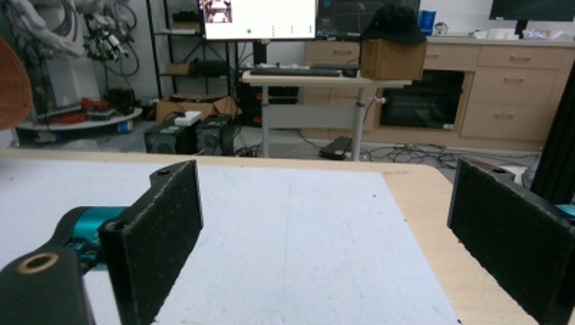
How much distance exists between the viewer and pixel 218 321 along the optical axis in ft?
0.670

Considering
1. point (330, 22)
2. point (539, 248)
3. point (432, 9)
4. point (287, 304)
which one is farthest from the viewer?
point (432, 9)

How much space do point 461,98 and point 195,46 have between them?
2591 mm

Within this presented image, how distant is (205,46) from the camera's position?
3280mm

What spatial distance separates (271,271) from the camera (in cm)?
24.9

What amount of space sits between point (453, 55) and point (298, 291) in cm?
268.6

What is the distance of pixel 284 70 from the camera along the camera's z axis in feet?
5.282

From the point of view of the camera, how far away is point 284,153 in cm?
244.9

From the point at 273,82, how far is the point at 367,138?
1.514 m

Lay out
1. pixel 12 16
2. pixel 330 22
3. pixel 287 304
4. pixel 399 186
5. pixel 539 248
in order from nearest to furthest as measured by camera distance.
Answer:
pixel 539 248
pixel 287 304
pixel 399 186
pixel 330 22
pixel 12 16

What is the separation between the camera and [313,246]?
0.280 metres

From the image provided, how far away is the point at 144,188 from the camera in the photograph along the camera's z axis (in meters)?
0.382

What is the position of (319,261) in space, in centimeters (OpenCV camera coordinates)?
(2.7, 8.3, 26.1)

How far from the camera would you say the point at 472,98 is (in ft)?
8.138

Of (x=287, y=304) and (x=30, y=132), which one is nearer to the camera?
(x=287, y=304)

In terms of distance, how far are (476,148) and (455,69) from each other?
703 millimetres

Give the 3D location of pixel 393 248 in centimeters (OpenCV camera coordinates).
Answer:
(9.6, 7.8, 27.9)

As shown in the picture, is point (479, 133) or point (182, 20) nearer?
point (479, 133)

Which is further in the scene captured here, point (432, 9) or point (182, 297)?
point (432, 9)

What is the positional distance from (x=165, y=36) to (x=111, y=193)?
3361mm

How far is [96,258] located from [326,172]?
384 mm

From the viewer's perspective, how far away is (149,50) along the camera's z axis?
319.4cm

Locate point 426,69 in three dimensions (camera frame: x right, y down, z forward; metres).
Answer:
(1.110, -0.744, 2.467)
